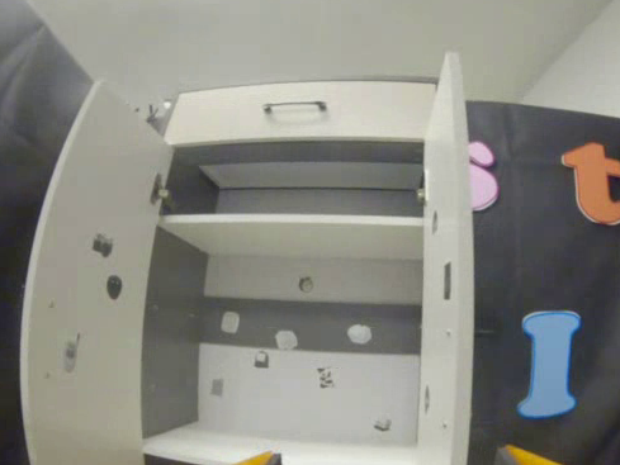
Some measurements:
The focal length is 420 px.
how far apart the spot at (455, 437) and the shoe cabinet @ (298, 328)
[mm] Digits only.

435

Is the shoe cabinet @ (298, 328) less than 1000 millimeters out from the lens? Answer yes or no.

yes

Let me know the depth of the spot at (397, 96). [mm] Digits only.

584

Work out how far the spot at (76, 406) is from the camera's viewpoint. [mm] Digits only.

334

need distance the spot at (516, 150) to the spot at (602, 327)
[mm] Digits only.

397

